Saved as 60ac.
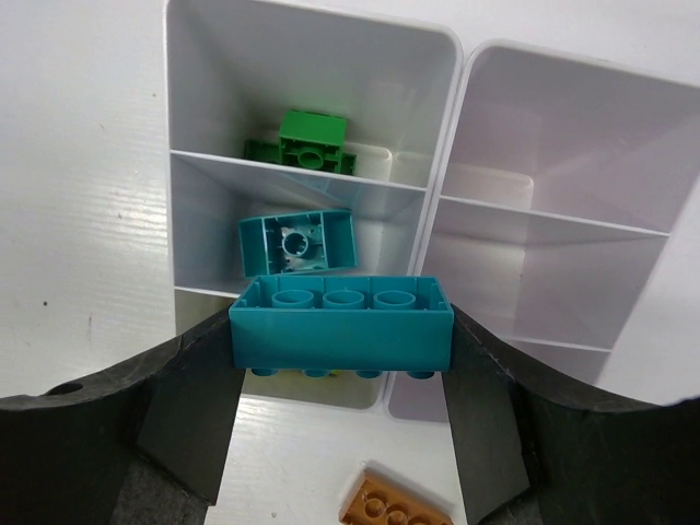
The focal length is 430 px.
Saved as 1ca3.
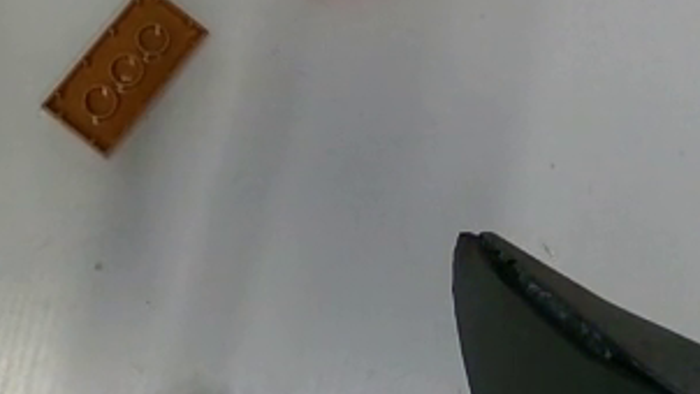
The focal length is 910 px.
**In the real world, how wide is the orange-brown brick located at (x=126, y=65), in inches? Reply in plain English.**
It's about 1.2 in across.

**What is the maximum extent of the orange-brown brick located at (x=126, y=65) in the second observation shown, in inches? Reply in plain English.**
Roughly 2.5 in at its longest.

